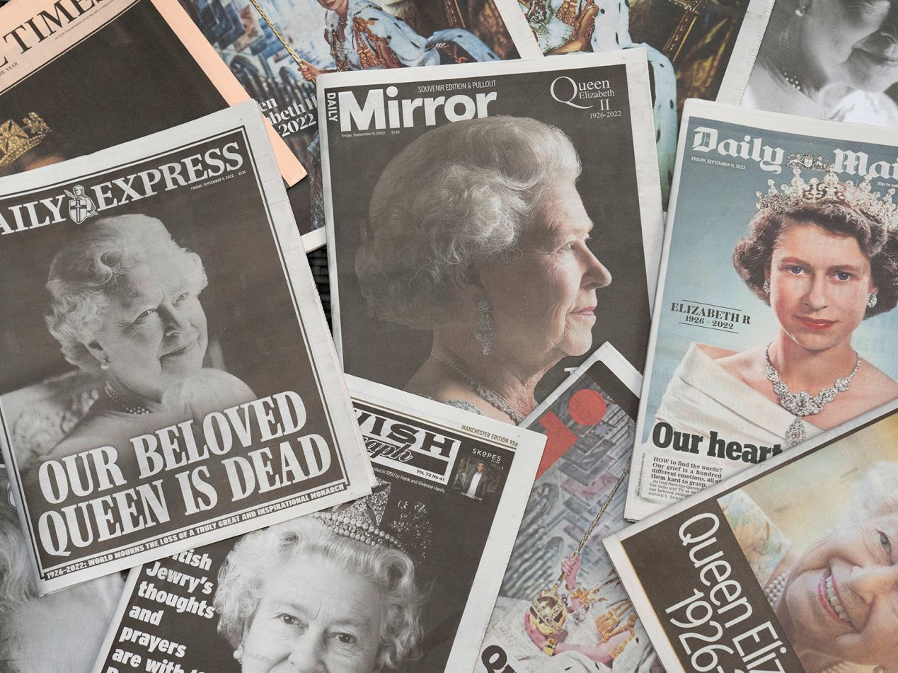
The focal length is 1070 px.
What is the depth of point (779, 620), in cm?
92.3
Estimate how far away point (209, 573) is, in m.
0.939
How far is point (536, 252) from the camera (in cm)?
96.0
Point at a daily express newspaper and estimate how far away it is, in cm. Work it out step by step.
Pixel: (151, 346)
Endpoints: (101, 152), (205, 543)
Size in the image = √((205 - 101)² + (543 - 152)²) = 405 px
Real size ≈ 36.0 cm
Depth = focal length · real size / size in the image = 1070 · 36.0 / 405 = 95.1 cm
